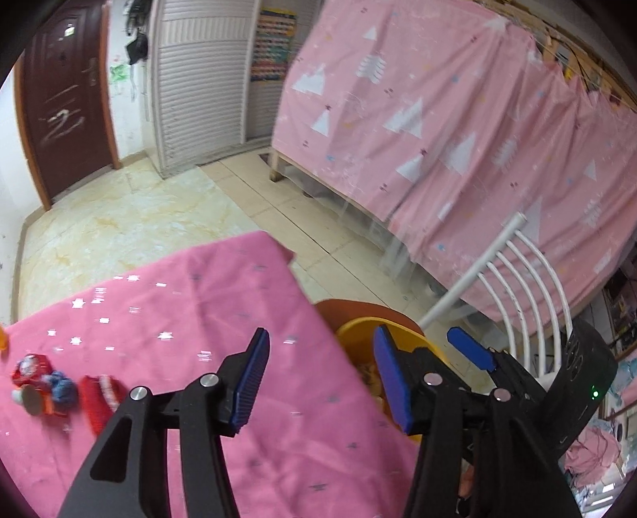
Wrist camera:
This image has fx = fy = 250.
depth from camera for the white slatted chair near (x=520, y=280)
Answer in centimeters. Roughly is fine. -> The white slatted chair near (x=520, y=280) sits about 39cm away.
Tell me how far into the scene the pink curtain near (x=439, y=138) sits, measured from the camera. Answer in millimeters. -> That's 918mm.
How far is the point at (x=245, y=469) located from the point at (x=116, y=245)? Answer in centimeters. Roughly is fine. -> Just about 153cm.
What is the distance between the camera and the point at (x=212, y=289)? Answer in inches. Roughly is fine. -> Around 10in.
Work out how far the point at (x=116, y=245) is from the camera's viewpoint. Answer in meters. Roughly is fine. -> Looks like 1.11m.
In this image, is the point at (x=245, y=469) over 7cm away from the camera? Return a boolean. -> True
